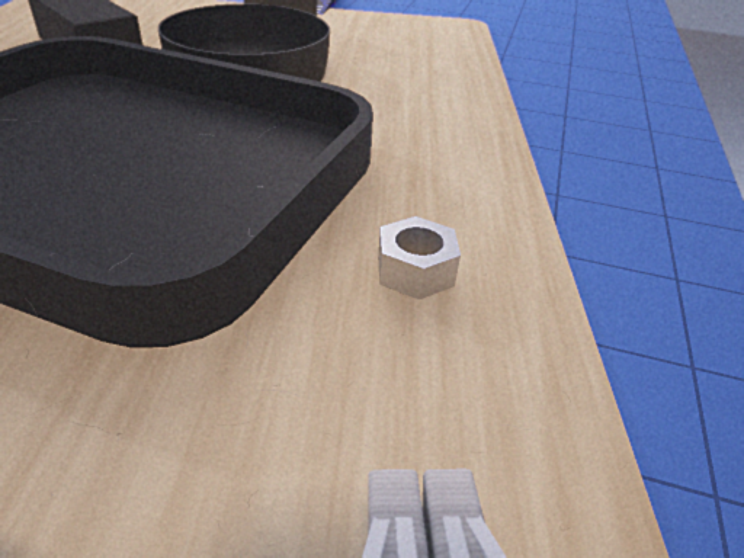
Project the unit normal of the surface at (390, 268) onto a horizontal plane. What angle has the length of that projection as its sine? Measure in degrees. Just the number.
90
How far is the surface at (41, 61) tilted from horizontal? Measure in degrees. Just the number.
90
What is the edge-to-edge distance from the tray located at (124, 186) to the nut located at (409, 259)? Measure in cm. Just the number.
2.7
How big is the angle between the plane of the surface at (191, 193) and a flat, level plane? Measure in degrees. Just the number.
0
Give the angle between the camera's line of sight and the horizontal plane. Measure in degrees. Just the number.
39
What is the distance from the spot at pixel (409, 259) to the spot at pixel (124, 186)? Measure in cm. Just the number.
11.8
